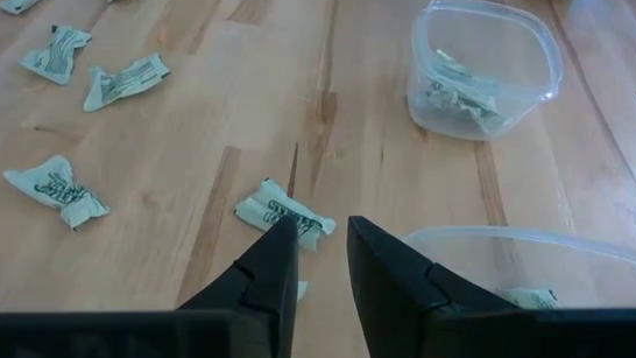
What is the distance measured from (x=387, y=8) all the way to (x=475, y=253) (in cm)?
23.6

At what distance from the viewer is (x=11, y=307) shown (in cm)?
16.8

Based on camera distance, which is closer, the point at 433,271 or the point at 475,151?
the point at 433,271

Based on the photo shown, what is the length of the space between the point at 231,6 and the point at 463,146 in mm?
221

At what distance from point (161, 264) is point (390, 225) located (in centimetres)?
12.6

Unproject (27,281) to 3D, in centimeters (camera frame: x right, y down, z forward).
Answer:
(-14.1, 5.0, 17.5)

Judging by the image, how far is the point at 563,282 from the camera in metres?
0.216

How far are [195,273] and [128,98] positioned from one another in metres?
0.134

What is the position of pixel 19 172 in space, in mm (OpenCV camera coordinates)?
(-166, -4, 200)

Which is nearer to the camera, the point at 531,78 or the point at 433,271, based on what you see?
the point at 433,271

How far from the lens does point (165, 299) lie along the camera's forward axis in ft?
0.595

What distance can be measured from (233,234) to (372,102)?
14.0 centimetres

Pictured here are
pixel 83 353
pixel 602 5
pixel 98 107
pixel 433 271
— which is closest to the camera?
pixel 83 353

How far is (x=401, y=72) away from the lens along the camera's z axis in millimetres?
298

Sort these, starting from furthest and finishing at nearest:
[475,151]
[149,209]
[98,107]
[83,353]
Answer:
1. [475,151]
2. [98,107]
3. [149,209]
4. [83,353]

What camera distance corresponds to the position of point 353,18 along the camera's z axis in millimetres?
332

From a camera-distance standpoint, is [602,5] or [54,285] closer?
[54,285]

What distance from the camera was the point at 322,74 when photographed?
0.938 ft

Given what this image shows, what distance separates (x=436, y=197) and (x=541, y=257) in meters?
0.065

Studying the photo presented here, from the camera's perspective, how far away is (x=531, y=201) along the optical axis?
0.803ft

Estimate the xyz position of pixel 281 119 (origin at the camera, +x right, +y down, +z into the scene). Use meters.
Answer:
(-0.025, -0.040, 0.256)

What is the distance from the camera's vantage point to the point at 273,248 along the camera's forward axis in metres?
0.083

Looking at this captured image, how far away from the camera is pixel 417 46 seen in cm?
23.9
